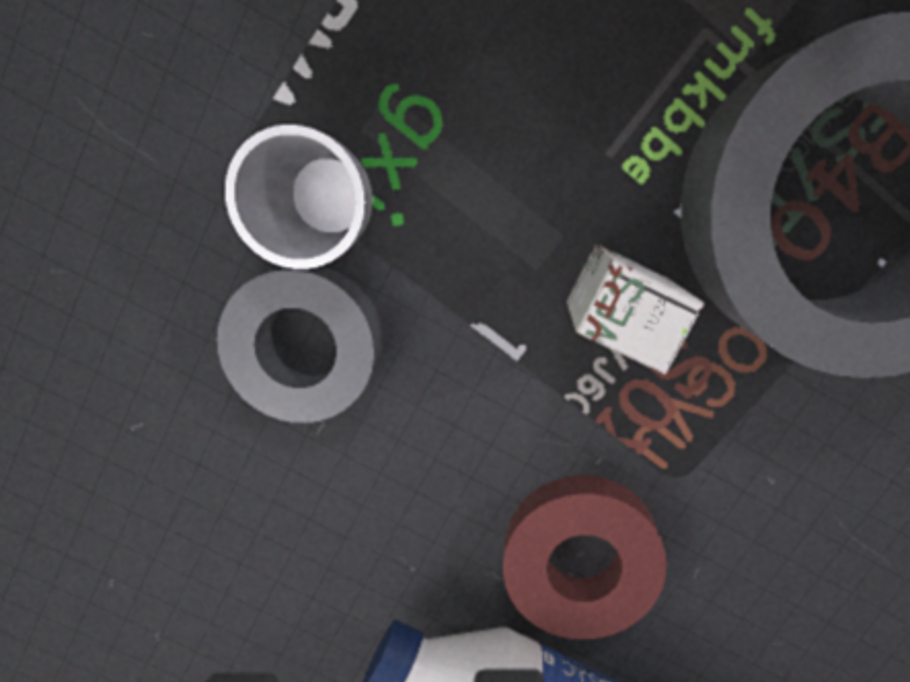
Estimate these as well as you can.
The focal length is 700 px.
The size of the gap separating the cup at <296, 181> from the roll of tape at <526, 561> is 5 inches.
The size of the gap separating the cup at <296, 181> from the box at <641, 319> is 3 inches.
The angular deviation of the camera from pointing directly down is 14°.
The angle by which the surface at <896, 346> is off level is 0°.
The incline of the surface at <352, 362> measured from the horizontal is 0°.
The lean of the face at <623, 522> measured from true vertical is 90°.
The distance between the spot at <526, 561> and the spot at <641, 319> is 5 inches.
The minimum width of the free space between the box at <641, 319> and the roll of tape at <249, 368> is 3 inches.
